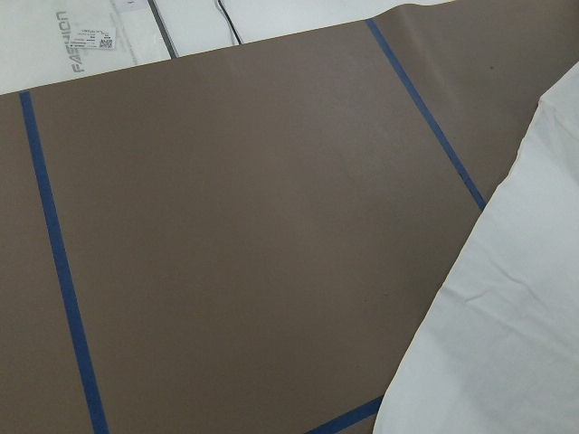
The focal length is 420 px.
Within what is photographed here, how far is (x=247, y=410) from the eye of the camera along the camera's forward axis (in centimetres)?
33.4

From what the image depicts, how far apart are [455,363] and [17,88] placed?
1.963 feet

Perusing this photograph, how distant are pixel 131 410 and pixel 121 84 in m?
0.32

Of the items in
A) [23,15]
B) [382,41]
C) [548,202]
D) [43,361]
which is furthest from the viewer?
[23,15]

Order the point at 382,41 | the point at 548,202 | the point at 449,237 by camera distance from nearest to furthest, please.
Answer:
the point at 449,237 → the point at 548,202 → the point at 382,41

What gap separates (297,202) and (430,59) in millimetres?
264

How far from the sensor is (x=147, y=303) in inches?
14.05

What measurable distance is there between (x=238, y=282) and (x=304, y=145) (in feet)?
0.53

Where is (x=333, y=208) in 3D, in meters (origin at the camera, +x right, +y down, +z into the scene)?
(0.043, -0.011, 0.416)

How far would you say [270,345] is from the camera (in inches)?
14.03

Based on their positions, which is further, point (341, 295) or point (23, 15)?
point (23, 15)

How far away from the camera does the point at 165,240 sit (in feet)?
1.25

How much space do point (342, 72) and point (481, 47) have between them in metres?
0.20

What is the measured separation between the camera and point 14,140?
15.71 inches

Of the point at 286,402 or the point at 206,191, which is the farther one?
the point at 206,191

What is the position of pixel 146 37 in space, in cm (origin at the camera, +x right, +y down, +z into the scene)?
(-20.4, -25.9, 59.7)

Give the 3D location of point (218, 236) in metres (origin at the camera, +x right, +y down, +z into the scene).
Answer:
(-0.066, 0.016, 0.389)

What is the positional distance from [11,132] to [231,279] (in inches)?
10.10

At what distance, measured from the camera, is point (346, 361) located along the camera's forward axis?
36.0cm

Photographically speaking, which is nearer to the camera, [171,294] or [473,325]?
[171,294]

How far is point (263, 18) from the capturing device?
64.6cm

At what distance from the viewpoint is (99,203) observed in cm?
38.6

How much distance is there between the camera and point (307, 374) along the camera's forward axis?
0.35 m
